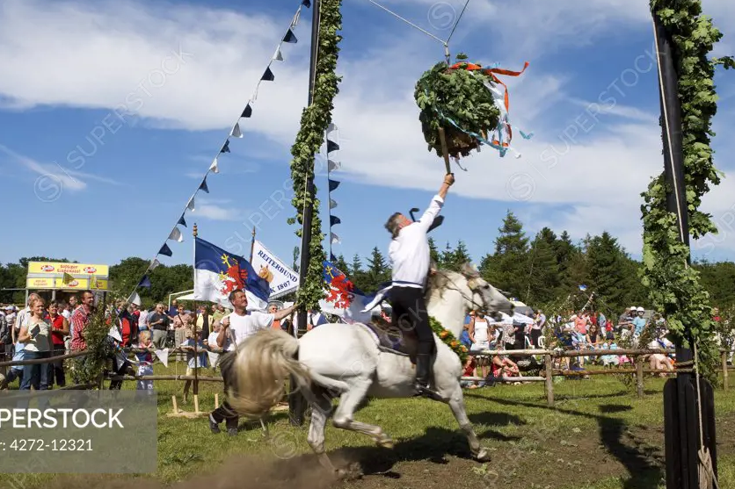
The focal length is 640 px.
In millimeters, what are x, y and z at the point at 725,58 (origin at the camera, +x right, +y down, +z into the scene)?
(3221, -1678, 5824)

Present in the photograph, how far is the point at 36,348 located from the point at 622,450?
34.4 ft

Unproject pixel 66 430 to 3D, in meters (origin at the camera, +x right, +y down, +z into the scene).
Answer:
(-4.78, 2.96, 10.12)

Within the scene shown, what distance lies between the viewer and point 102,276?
176 ft

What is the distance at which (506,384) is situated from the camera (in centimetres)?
1713

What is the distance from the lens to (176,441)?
9.67 metres

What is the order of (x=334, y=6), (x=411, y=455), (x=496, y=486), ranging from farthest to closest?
(x=334, y=6) > (x=411, y=455) > (x=496, y=486)

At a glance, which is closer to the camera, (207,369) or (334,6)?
(334,6)

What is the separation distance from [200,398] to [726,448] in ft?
32.9

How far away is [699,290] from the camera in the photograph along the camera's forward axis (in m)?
5.67

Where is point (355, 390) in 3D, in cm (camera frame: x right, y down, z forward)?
(-14, 174, 770)

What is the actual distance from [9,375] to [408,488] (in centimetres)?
828

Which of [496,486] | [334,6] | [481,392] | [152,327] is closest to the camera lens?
[496,486]

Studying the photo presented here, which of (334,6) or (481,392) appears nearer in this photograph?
(334,6)

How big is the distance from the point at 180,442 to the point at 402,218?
4.77 m

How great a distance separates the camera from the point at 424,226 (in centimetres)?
787

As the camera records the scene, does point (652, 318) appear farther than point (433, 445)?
Yes

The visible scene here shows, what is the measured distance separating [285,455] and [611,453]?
4.36 m

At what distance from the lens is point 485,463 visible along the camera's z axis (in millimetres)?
8322

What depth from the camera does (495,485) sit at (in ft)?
24.1

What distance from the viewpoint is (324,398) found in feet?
26.2

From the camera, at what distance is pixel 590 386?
1696 cm

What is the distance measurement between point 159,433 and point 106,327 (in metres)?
2.46
